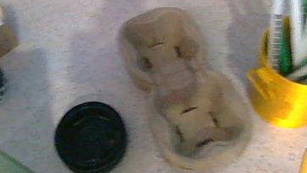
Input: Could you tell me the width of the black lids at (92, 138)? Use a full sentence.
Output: A grasp on the black lids at (92, 138) requires a jaw opening of about 89mm.
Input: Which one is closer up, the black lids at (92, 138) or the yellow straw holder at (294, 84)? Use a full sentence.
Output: Between the black lids at (92, 138) and the yellow straw holder at (294, 84), the one that comes first in depth is the yellow straw holder.
